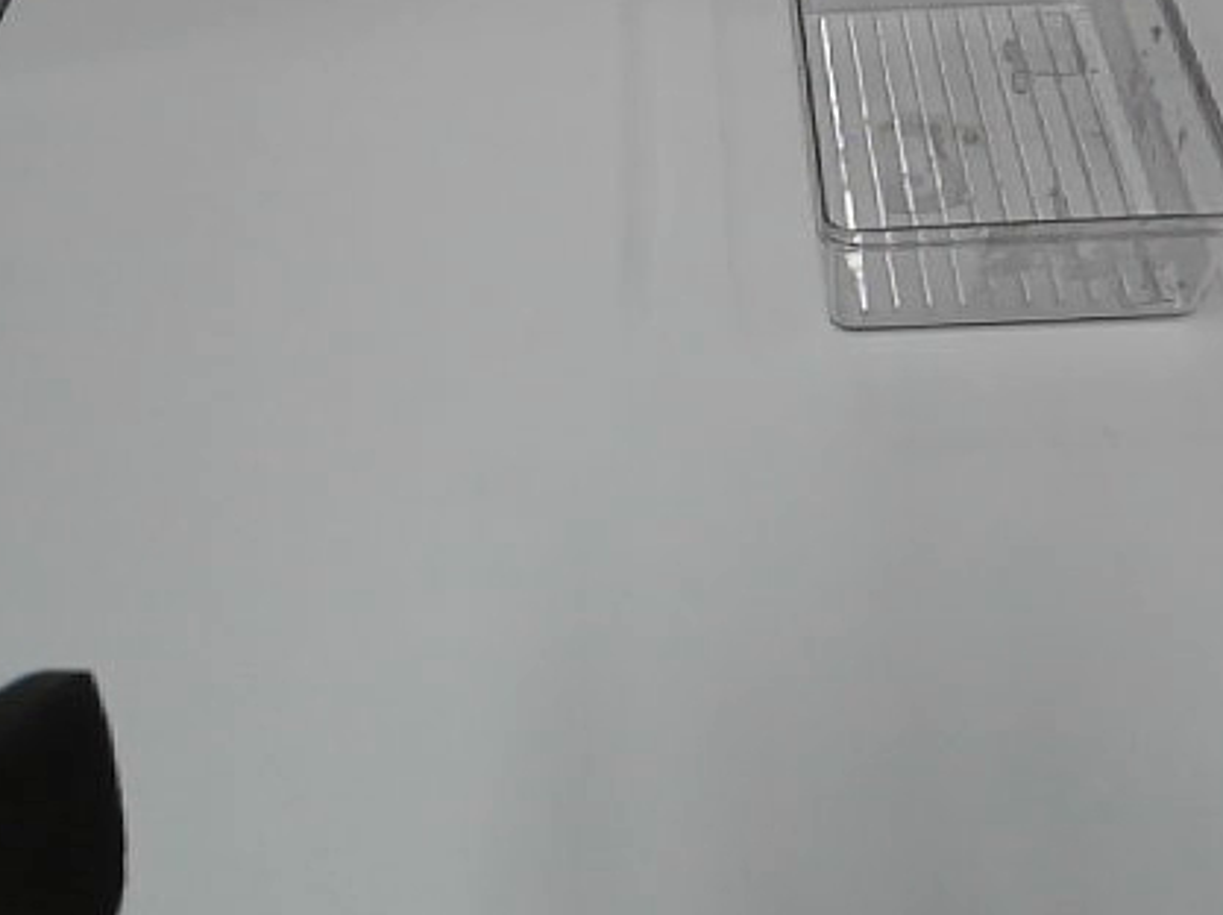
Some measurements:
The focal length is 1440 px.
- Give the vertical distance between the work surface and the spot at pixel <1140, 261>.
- 2.1 cm.
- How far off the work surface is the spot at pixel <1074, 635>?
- 0.0 cm.
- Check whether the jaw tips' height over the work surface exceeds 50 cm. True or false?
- False.
